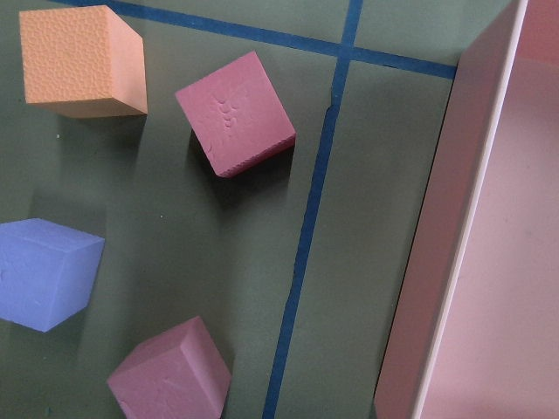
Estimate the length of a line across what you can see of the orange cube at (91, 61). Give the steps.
Actual size ≈ 8.3 cm
Edges: (23, 66), (144, 58)
Apparent size = √((144 - 23)² + (66 - 58)²) = 121 px
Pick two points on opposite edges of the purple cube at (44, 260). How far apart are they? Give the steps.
Actual size ≈ 8.3 cm
Edges: (26, 326), (55, 223)
Apparent size = √((55 - 26)² + (326 - 223)²) = 107 px
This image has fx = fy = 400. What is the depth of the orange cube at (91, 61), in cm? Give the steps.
Depth = focal length × actual size / apparent size = 400 × 8.3 / 121 = 27.4 cm
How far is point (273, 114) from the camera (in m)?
0.26
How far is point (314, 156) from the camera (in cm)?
32.2
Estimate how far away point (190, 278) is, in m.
0.33
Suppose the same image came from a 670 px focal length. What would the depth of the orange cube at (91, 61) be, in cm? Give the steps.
Depth = focal length × actual size / apparent size = 670 × 8.3 / 121 = 46.0 cm
